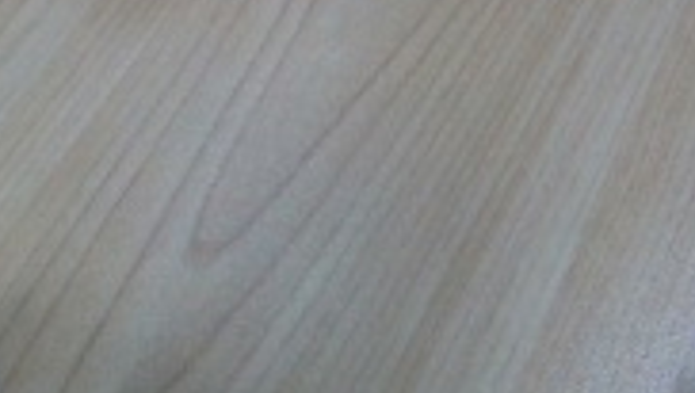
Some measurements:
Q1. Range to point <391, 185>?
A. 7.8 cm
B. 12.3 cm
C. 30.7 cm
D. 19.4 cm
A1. B

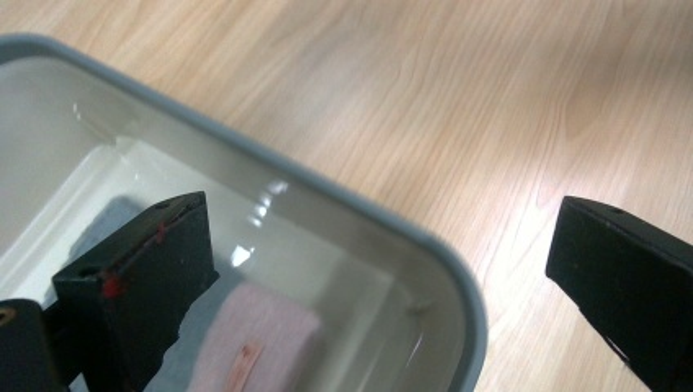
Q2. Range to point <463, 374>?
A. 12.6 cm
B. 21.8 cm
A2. A

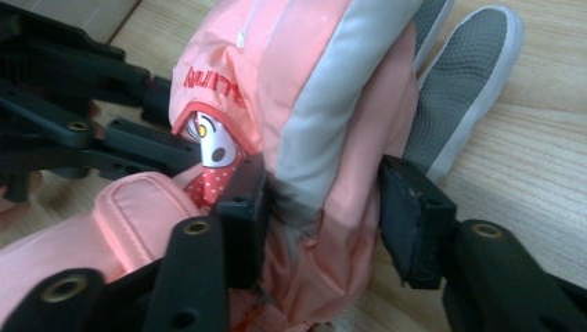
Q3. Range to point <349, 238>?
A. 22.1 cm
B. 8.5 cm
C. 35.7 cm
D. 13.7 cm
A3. B

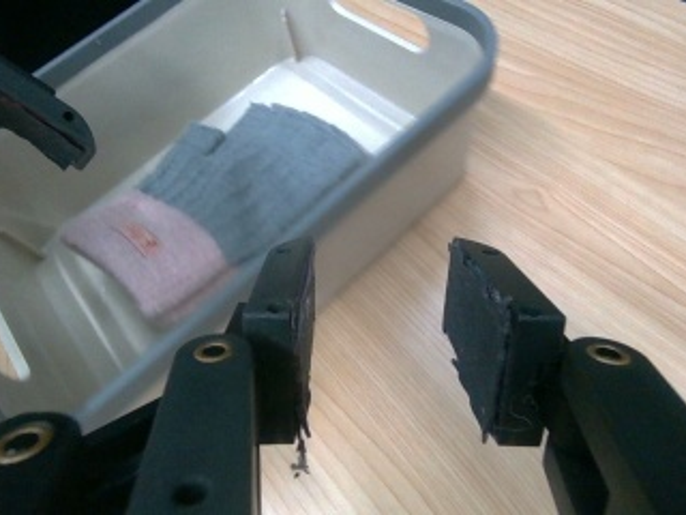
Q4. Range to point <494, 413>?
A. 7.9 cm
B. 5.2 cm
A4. A

